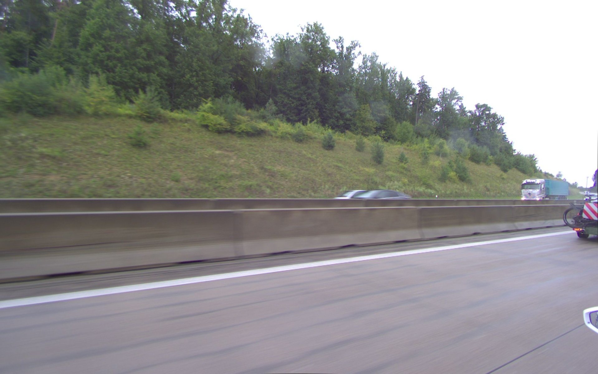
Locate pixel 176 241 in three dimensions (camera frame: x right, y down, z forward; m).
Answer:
(-2.48, 0.99, 6.08)

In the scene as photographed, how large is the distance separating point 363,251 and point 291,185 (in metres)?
27.0

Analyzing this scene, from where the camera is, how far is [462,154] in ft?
235

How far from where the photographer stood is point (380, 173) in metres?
45.5

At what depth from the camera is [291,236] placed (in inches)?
292

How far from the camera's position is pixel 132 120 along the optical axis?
3410 centimetres

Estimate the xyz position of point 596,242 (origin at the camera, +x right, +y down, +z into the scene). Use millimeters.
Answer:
(8439, 1472, 8757)

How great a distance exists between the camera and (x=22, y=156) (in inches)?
966

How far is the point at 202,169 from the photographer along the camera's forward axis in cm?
3116

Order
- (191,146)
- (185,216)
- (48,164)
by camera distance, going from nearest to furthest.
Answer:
(185,216)
(48,164)
(191,146)

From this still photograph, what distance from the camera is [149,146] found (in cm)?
3135

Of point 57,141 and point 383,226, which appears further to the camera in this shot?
point 57,141

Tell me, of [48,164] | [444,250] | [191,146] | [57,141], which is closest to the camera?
[444,250]

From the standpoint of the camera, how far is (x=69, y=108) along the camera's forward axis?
3102cm

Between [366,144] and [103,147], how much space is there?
40.4 meters

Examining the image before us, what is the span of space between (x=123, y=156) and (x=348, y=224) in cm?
2756

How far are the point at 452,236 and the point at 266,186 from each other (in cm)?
2396

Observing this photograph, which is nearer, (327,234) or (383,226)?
(327,234)

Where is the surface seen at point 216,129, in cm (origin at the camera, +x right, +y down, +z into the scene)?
(-1078, -728, 3906)

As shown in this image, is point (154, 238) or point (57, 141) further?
point (57, 141)

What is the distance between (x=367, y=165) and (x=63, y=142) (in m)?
36.4

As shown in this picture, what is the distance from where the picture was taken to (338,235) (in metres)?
8.10

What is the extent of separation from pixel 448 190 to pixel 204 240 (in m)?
51.5
